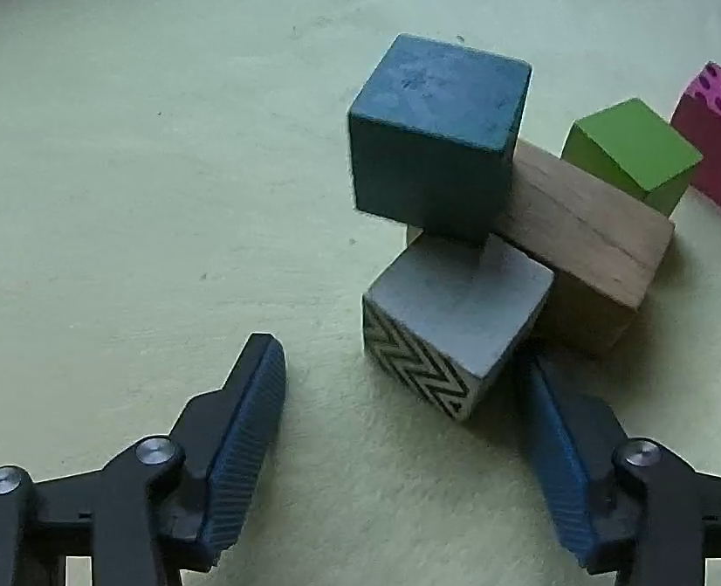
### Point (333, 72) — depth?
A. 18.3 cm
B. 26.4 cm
A

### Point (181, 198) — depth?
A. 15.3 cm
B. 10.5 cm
A

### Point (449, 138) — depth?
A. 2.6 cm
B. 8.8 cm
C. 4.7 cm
B

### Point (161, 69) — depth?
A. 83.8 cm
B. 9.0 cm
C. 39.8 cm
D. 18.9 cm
D

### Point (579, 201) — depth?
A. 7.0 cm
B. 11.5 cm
B

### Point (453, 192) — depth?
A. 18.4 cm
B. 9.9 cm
B

